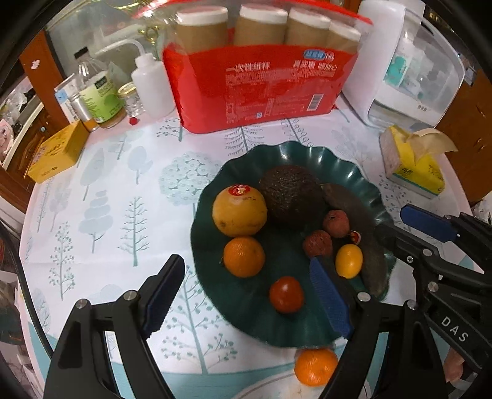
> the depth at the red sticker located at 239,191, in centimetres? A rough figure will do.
17 centimetres.
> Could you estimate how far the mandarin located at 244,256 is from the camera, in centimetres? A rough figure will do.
16 centimetres.
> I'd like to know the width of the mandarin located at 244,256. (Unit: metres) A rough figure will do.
0.04 metres.
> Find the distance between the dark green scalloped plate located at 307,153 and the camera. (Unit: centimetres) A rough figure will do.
24 centimetres.
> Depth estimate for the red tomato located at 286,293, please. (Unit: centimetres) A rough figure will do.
16 centimetres.
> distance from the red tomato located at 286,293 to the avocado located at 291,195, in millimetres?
90 millimetres.
